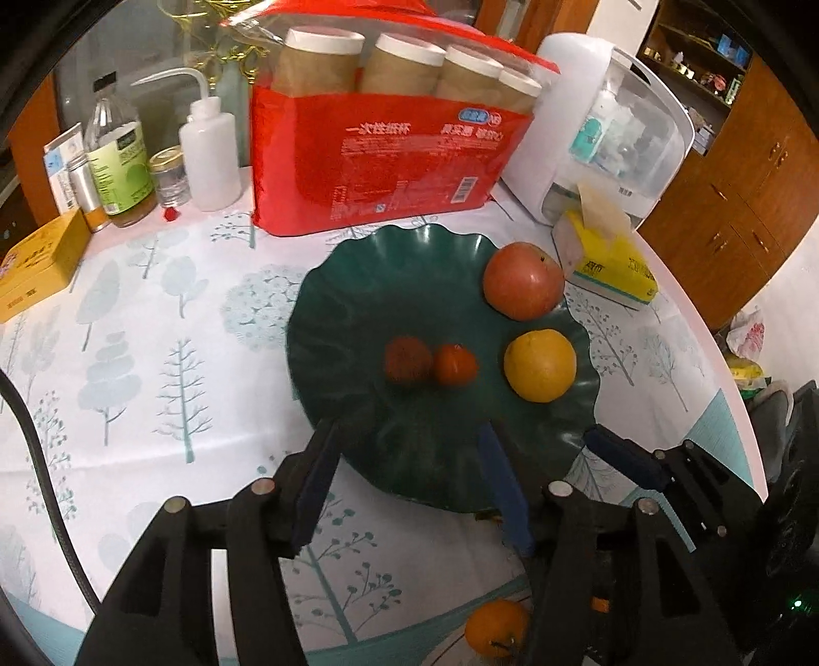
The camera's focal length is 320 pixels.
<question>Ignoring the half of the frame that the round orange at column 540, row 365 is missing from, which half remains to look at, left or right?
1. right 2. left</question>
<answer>1</answer>
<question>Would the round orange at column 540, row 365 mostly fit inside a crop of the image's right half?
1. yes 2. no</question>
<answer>1</answer>
